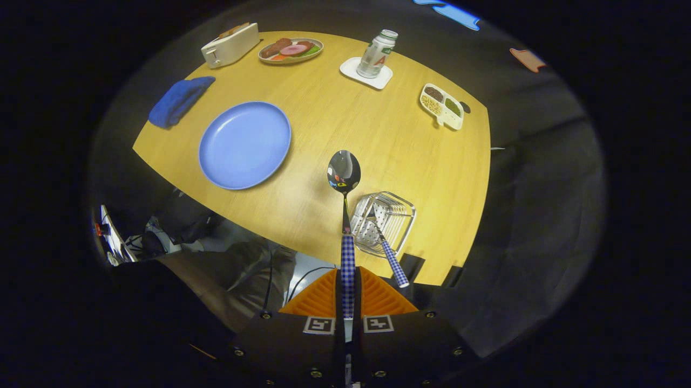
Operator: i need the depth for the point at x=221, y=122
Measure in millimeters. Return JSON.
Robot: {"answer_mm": 273}
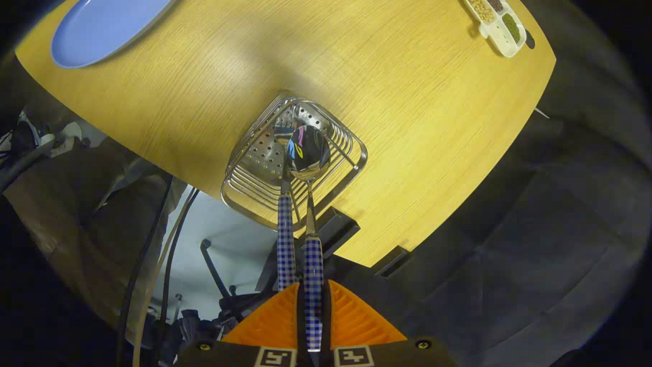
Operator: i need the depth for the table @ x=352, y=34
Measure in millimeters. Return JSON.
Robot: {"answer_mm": 206}
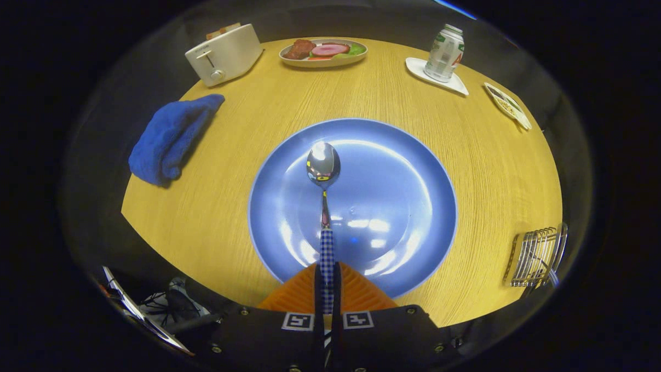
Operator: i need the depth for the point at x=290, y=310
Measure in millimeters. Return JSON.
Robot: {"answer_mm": 71}
